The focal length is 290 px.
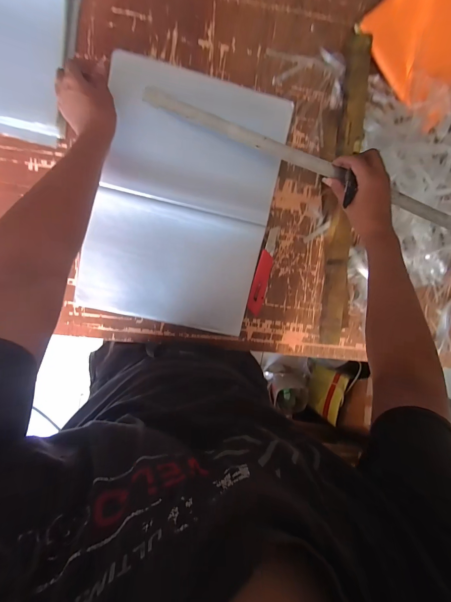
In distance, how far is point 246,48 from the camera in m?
0.549

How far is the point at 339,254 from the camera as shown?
0.615 metres

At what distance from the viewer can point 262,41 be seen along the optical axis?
549 mm

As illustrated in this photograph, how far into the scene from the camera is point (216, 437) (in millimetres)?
307

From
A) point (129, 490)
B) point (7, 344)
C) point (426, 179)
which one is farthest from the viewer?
point (426, 179)

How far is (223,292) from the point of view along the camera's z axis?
0.617 meters

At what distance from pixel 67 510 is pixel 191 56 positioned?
689 millimetres

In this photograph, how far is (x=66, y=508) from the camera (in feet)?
0.597

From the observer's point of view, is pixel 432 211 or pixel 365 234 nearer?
pixel 365 234

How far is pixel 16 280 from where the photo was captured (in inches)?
12.01

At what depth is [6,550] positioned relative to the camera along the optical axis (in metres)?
0.154

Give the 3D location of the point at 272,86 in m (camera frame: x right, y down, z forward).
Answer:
(0.090, -0.413, 0.560)

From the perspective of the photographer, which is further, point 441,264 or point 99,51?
point 441,264

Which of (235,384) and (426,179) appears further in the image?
(426,179)

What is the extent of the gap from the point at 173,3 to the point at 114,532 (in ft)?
2.508

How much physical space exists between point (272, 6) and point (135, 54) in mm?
272

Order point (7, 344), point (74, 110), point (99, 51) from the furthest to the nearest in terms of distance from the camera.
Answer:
point (99, 51) > point (74, 110) > point (7, 344)

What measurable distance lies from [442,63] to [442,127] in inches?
5.15

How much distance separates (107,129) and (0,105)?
0.251 meters

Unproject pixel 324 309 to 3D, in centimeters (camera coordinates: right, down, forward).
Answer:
(21.7, 1.9, 64.0)

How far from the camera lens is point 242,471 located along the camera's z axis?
0.820 ft

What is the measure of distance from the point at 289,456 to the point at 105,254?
0.469 meters

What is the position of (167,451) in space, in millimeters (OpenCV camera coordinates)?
(-52, 135, 262)
